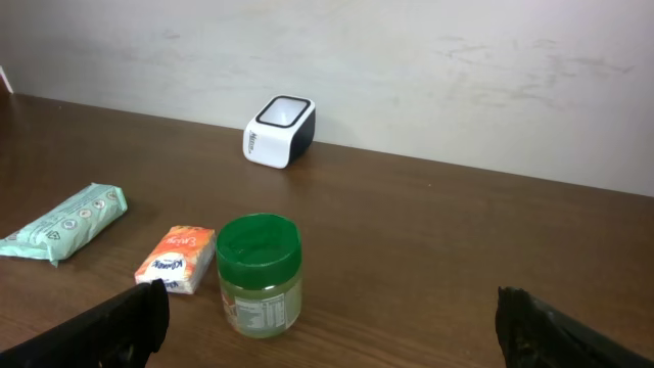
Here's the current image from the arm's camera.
Does the hand's line of travel pass the jar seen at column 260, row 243 at a distance of 0.05 meters or less? (Y/N) Answer: N.
is the orange-and-white packet left of the jaws
(Y/N) Answer: Y.
Ignoring left-right and up-down, how far ahead of the fingers along the gripper's axis is the orange-and-white packet? Answer: Approx. 0.178 meters.
